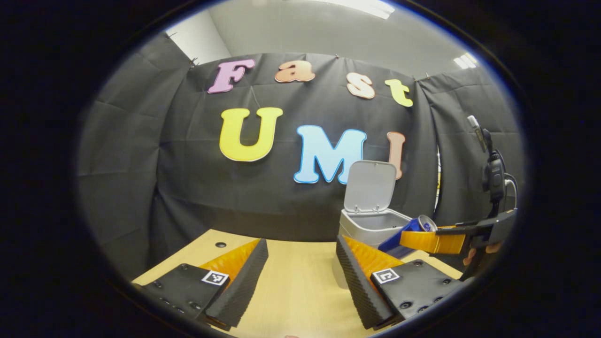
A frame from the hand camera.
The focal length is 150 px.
**Question:** What's the z-distance of the spot at pixel (258, 257) from the camera in metres? No need to be exact. Number only.
**Answer:** 0.11

**Question:** How far back from the lens is the spot at pixel (341, 198) in metres? No need to be exact. Number only.
**Answer:** 0.77

**Question:** Tell me how far into the scene the spot at pixel (310, 145) sits, measured from the camera. [metres] No need to be exact. Number only.
**Answer:** 0.75

**Question:** What's the distance to the spot at pixel (217, 185) from the camera position in metres? No need to be exact. Number only.
**Answer:** 0.75

